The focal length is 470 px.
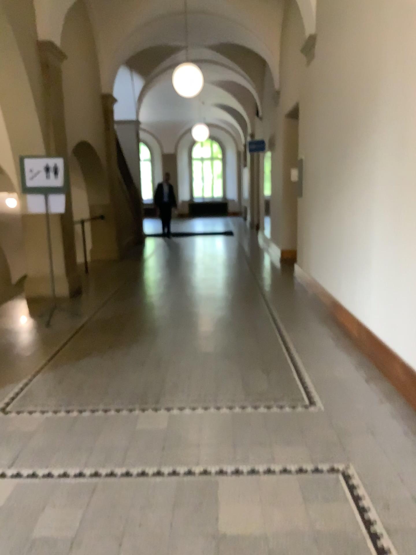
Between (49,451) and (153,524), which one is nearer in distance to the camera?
(153,524)

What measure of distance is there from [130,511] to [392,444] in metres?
1.54

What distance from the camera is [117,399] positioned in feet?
11.1

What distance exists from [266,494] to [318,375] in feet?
5.36

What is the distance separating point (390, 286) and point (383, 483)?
1577 millimetres

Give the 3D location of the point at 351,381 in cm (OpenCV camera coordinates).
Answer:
(111, 85, 364)

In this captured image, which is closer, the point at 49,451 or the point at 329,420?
the point at 49,451

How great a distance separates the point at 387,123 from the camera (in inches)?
135

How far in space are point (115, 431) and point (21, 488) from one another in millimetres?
663

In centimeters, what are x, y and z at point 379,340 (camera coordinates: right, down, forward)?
(135, 54, 370)

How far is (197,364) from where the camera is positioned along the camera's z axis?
4.05 meters

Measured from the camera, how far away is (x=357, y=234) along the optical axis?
4.20m

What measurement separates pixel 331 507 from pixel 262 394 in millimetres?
1270

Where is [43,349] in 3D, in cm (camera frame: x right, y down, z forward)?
(-155, 74, 447)

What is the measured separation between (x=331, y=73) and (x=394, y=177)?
2137 mm

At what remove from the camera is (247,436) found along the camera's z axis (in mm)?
2834

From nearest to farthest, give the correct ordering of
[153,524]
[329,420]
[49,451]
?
[153,524], [49,451], [329,420]

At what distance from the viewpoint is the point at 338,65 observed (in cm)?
472

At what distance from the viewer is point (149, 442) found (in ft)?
9.08

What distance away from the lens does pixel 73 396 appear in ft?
11.2

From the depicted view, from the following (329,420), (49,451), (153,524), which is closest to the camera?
(153,524)

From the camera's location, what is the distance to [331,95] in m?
4.96
